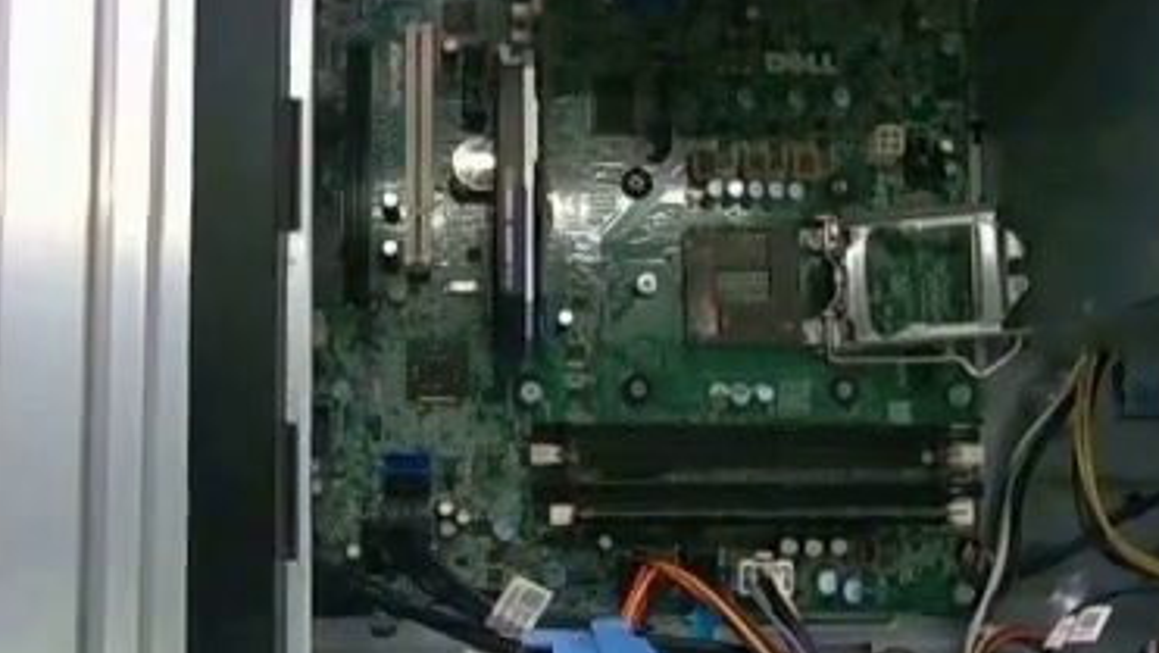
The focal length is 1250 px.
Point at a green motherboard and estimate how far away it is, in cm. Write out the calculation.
Pixel: (716, 129)
Opposite edges: (640, 552), (652, 24)
Size in pixels = sqrt((652 - 640)**2 + (552 - 24)**2) = 528 px
Physical size ~ 19.3 cm
Distance from the camera = focal length * physical size / size in pixels = 1250 * 19.3 / 528 = 45.7 cm
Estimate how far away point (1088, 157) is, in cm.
38.5
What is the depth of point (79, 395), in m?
0.45
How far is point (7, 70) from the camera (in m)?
0.46
